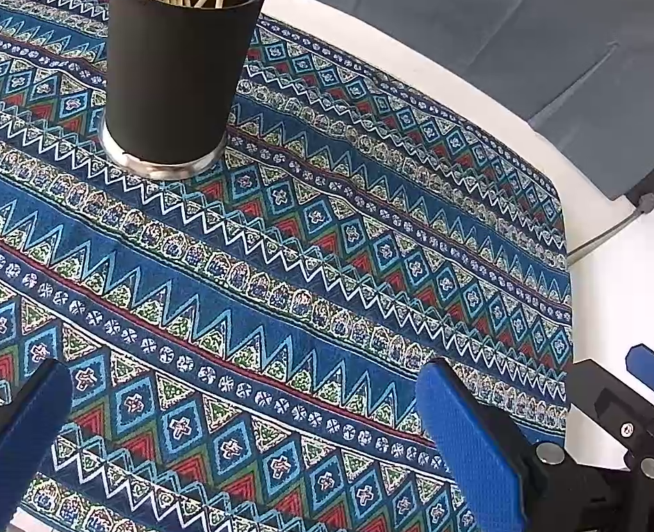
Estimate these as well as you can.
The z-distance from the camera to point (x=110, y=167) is 32.2 cm.
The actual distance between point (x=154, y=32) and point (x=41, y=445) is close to 24.1 cm.
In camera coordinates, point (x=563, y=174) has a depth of 69.0 cm.
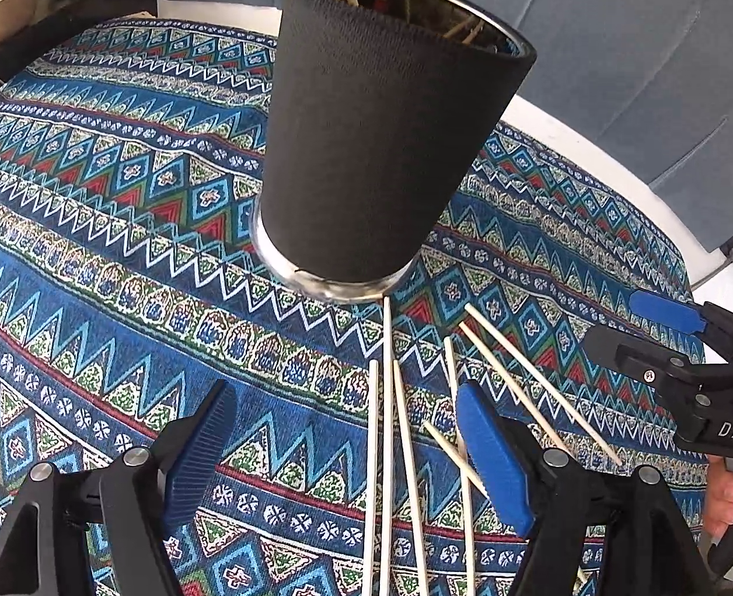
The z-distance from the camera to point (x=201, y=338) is 18.7 cm.
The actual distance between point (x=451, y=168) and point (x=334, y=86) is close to 6.4 cm.
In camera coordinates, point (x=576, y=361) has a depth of 25.8 cm.
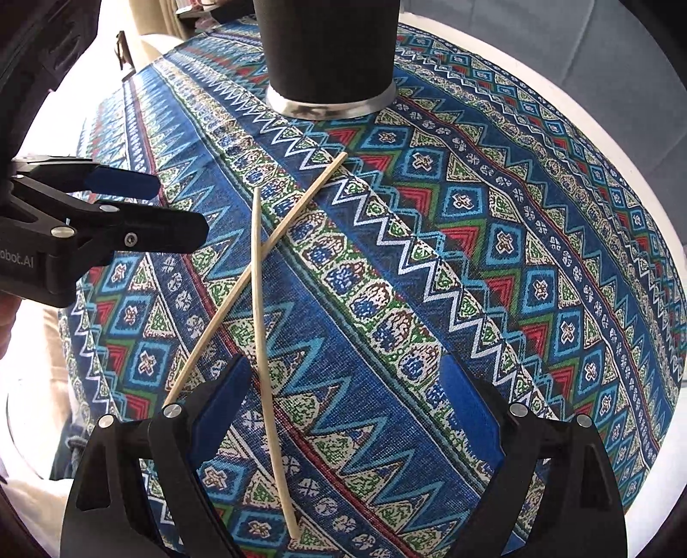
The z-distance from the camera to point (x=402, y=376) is 11.7 cm.
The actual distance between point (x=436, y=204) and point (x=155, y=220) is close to 14.7 cm.
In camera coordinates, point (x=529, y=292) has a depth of 12.9 cm.
